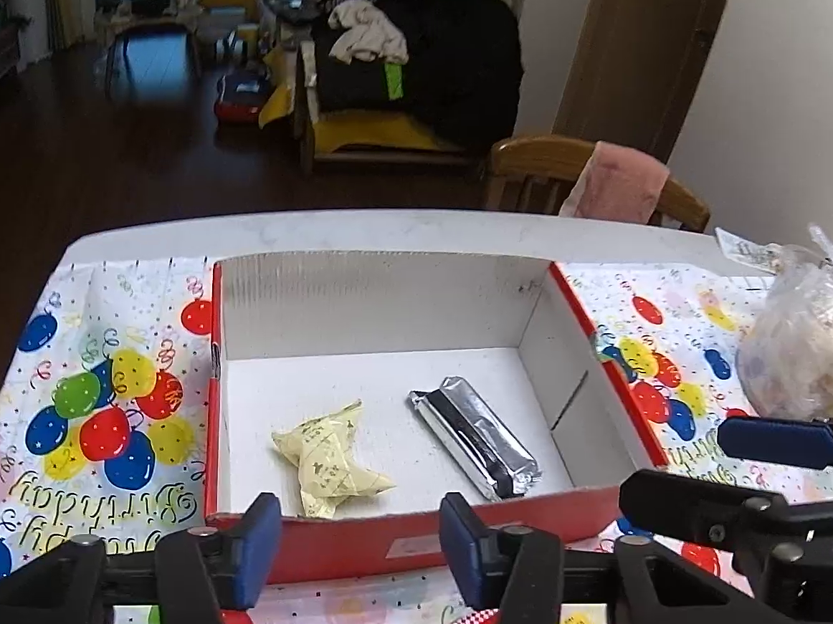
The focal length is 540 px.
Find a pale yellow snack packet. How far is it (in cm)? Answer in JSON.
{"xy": [320, 444], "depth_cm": 36.9}
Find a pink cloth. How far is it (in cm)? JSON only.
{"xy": [619, 185], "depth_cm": 86.6}
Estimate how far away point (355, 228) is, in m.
0.621
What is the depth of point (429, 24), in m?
1.650
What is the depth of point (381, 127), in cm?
195.5
